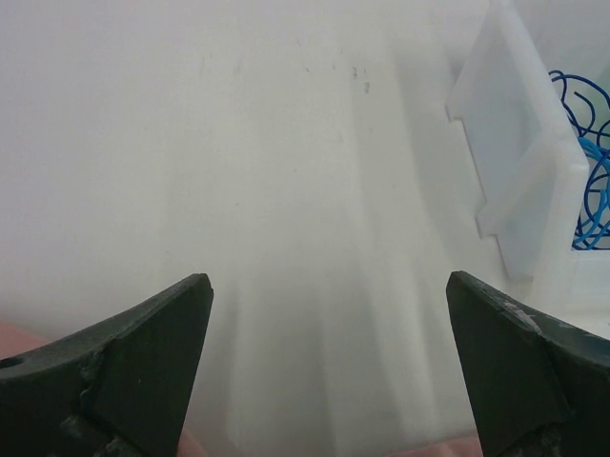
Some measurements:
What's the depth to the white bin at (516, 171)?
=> 7.5 inches
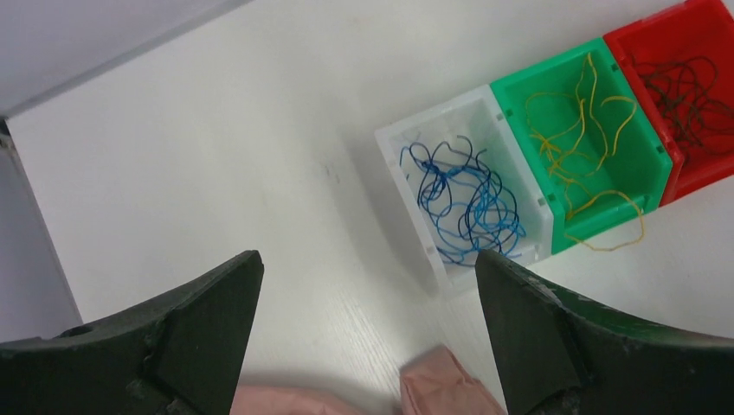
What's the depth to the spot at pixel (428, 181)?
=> 16.4 inches
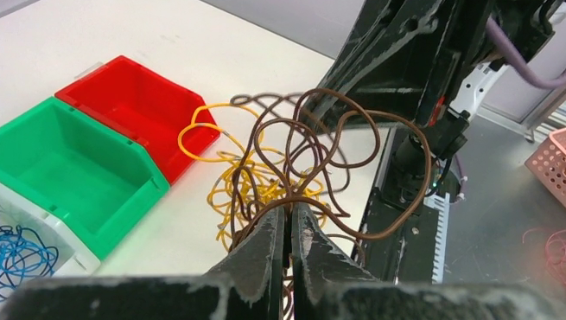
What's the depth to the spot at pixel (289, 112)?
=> 26.3 inches
